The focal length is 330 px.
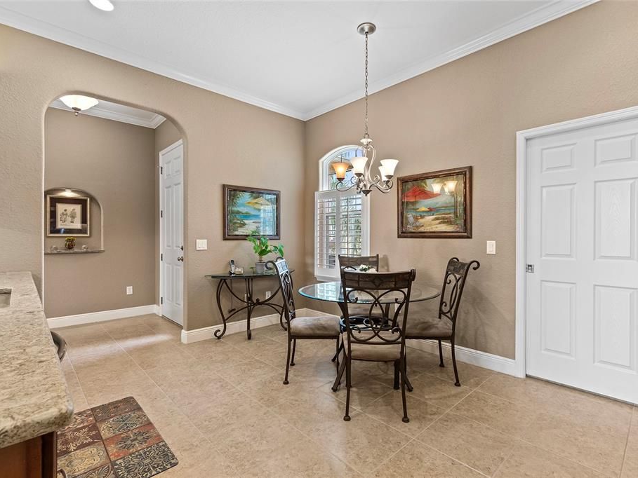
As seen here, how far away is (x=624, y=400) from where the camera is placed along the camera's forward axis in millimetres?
2371

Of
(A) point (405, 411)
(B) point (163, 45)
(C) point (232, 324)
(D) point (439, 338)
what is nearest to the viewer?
(A) point (405, 411)

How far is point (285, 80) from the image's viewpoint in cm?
406

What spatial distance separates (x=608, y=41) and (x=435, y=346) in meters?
3.00

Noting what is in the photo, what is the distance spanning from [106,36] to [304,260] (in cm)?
345

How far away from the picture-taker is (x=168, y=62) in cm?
367

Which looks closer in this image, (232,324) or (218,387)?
(218,387)

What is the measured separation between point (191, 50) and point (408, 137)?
244 centimetres

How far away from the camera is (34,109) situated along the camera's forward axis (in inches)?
119

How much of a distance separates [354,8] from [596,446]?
3.53 meters

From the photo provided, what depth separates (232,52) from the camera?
347 centimetres

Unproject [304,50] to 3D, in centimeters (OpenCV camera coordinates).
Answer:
(-14, -191, 339)

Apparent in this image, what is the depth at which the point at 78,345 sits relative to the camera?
12.8 ft

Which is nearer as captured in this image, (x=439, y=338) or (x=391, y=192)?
(x=439, y=338)

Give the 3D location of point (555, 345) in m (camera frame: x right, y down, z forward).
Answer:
(2.01, 0.90, 2.73)

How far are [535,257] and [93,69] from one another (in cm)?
450

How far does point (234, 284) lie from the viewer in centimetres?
442

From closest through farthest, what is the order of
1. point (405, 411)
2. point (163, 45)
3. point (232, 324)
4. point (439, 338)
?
point (405, 411)
point (439, 338)
point (163, 45)
point (232, 324)

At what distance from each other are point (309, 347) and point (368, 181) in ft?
6.47

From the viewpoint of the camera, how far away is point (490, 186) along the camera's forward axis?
3.05 m

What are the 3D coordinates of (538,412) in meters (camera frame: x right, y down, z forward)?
(1.57, 1.24, 2.29)

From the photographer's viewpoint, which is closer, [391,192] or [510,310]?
[510,310]

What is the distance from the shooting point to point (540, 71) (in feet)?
8.95
